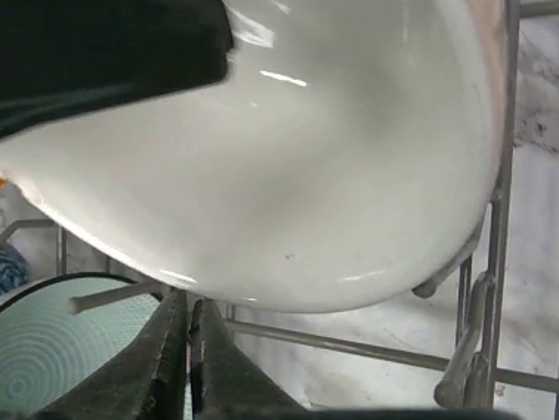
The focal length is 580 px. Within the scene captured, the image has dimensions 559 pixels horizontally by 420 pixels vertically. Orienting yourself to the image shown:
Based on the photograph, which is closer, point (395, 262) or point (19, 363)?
point (395, 262)

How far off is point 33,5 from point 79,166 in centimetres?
6.8

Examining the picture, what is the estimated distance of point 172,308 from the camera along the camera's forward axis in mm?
128

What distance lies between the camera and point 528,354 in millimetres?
218

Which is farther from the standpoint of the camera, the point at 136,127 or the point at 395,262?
the point at 136,127

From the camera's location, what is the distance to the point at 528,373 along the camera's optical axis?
0.218 meters

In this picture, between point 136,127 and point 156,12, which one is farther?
point 136,127

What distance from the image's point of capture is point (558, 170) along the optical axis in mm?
212

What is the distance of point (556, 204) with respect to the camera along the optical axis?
0.213 meters

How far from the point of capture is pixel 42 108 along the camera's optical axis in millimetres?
79

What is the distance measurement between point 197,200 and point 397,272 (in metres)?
0.050

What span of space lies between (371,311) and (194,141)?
0.136m

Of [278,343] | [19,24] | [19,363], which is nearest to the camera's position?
[19,24]

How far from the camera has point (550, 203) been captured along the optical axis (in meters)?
0.213

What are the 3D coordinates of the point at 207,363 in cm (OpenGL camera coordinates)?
(-1.2, -2.6, -9.5)

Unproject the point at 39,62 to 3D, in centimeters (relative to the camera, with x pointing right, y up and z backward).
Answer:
(-3.1, 1.9, -7.4)

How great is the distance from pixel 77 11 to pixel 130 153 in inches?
2.64

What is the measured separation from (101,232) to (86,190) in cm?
1.1

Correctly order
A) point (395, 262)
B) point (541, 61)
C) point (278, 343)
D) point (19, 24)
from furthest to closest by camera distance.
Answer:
point (278, 343) > point (541, 61) > point (395, 262) > point (19, 24)

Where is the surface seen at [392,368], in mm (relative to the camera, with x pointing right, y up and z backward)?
(46, -65, -240)

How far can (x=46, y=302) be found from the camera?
18.7cm

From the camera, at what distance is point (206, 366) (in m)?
0.095

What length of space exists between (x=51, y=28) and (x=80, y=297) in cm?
14.2
